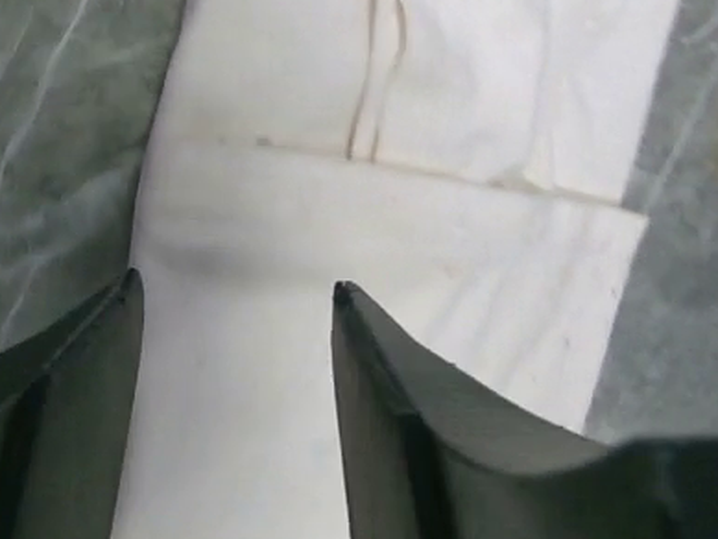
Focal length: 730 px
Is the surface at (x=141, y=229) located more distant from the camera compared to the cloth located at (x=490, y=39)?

no

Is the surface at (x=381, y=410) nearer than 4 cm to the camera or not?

no

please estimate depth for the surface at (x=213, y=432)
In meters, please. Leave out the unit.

0.234

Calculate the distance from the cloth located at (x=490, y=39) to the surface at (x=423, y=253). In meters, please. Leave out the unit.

0.078

